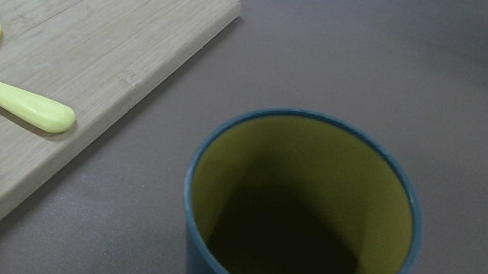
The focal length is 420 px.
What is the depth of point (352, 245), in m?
0.185
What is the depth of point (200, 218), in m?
0.182
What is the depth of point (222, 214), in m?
0.205
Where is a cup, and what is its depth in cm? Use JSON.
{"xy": [304, 215], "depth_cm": 20.4}
